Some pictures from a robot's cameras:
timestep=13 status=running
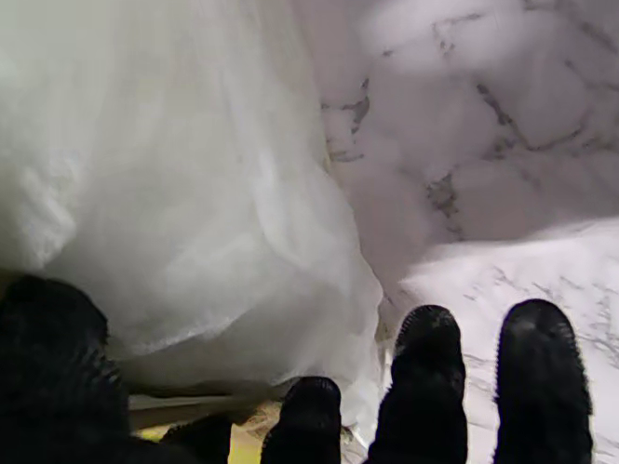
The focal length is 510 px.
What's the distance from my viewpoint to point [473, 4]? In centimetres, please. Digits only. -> 11.6
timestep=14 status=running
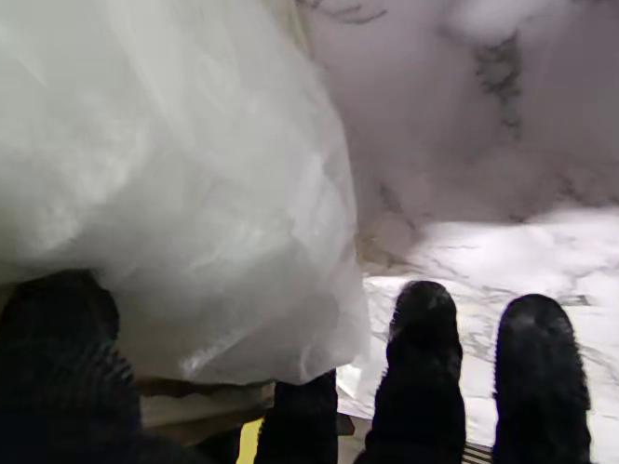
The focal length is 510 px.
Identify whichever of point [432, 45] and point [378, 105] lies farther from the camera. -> point [378, 105]
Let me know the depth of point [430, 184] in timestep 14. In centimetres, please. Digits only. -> 15.9
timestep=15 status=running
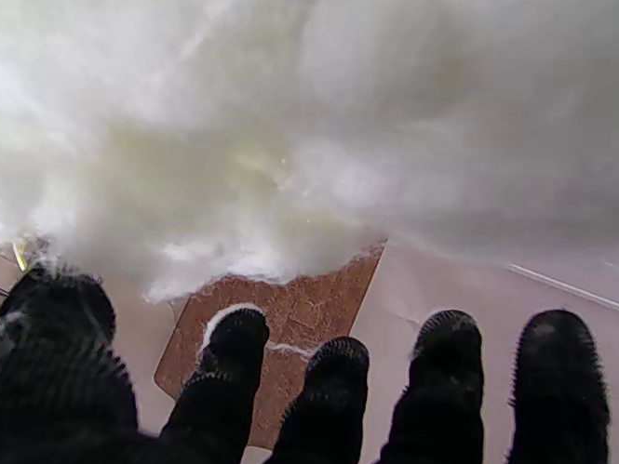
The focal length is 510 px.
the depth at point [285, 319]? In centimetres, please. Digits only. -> 47.8
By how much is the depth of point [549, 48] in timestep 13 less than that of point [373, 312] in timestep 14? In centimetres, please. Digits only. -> 14.6
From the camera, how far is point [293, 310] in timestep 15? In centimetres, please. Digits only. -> 47.8
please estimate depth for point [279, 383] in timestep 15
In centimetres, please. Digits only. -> 46.6
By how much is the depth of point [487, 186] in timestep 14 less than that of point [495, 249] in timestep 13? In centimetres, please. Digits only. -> 2.7
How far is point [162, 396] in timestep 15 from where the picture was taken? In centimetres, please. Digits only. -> 48.7
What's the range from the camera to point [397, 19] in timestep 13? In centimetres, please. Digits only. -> 12.5
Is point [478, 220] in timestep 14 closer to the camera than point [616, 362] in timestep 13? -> Yes.
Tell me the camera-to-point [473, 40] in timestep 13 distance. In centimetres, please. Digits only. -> 12.3
